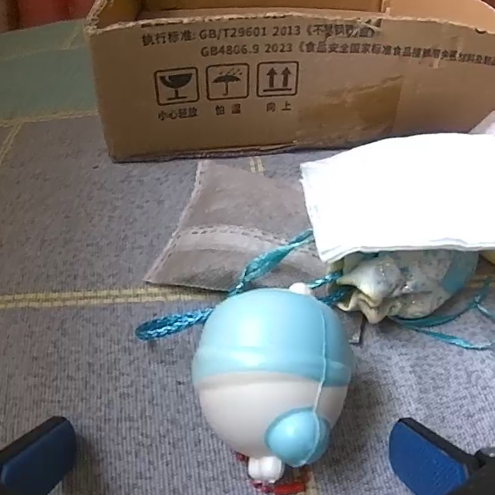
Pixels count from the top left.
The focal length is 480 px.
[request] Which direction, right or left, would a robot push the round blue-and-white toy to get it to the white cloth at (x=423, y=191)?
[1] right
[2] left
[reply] 1
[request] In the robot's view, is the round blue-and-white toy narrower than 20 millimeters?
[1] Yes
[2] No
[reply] 2
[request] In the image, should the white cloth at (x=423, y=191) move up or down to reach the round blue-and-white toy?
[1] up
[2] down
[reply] 2
